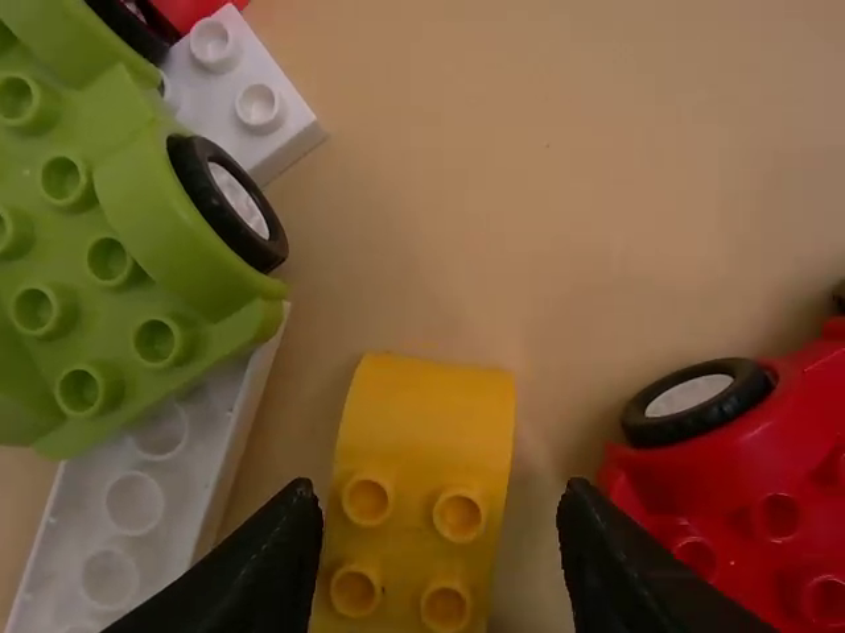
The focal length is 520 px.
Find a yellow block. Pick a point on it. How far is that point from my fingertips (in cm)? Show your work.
Where the fingertips would meet: at (436, 508), depth ≈ 9.5 cm
Yellow block: at (424, 449), depth ≈ 9.1 cm
Forward = object depth − fingertip depth = 9.1 − 9.5 = -0.4 cm
Right of the fingertips ≈ -0.2 cm
Down from the fingertips ≈ -1.2 cm
Distance = √(forward² + right² + down²) = √((-0.4)² + (-0.2)² + (-1.2)²) = 1.3 cm
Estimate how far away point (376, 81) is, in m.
0.114
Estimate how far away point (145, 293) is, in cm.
8.8
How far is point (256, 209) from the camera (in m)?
0.099
